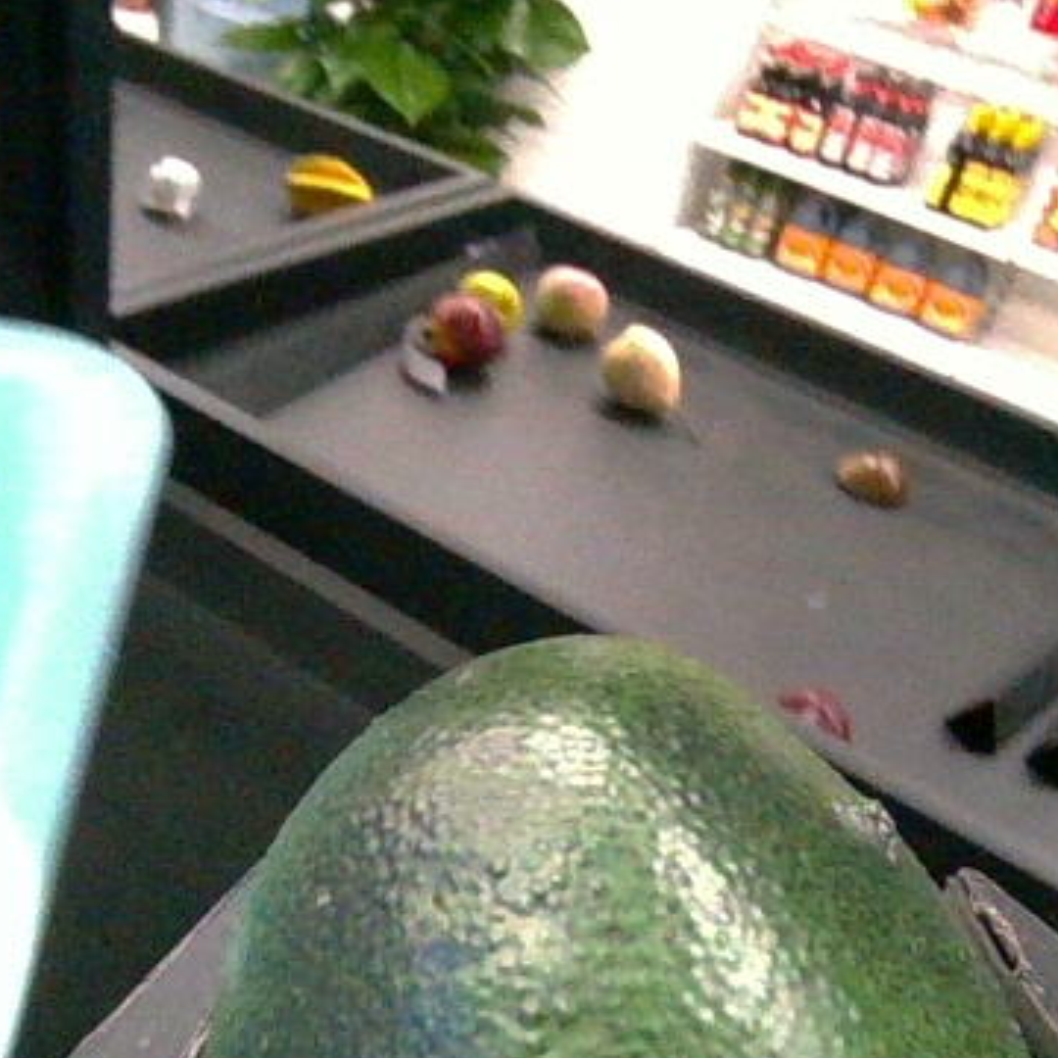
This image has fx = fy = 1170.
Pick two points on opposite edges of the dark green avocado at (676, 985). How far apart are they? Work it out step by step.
Real span ~ 5.0 cm
Endpoints: (224, 985), (1000, 985)
Span in the image = 1000 - 224 = 776 px
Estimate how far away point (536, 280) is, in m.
1.49
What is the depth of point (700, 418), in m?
1.28
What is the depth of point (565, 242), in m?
1.53
